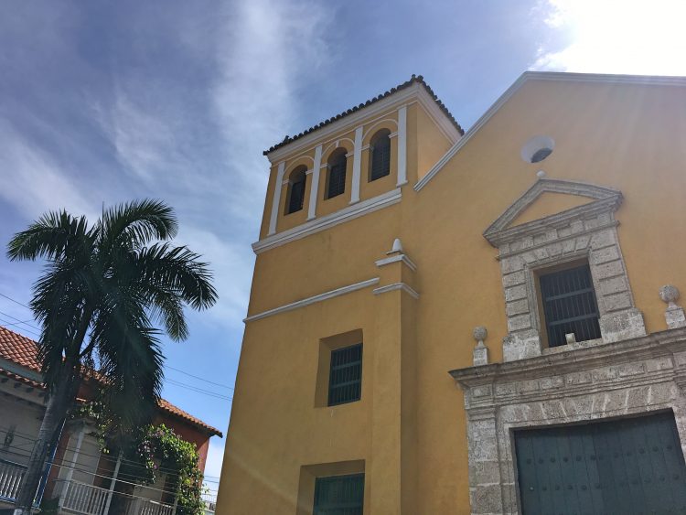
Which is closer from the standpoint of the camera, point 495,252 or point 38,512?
point 495,252

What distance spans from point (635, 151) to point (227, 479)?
858 centimetres

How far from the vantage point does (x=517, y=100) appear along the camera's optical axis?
1111 centimetres

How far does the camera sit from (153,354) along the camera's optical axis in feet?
34.1

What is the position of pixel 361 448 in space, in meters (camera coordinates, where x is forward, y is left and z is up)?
(9.41, -0.29, -2.91)

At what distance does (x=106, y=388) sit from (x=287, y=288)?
388 centimetres

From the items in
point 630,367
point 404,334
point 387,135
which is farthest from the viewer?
point 387,135

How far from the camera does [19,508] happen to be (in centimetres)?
917

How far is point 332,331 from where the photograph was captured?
36.0 feet

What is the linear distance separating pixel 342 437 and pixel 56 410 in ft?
14.9

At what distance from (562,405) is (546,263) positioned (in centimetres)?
214

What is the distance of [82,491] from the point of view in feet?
52.3

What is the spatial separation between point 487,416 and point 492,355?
897mm

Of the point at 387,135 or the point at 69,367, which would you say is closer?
the point at 69,367

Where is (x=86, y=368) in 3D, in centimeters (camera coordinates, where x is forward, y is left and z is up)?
(1018, 423, -182)

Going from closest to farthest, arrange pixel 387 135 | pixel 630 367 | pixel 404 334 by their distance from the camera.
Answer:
pixel 630 367, pixel 404 334, pixel 387 135

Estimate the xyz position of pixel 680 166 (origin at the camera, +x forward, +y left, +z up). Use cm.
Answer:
(863, -471, 126)

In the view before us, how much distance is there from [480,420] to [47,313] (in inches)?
274

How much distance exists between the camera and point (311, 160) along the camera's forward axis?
14.2 m

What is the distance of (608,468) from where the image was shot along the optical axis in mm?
7496

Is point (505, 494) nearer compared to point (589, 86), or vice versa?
point (505, 494)

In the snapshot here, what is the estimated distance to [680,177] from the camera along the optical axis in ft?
28.0

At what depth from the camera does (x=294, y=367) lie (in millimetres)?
11195
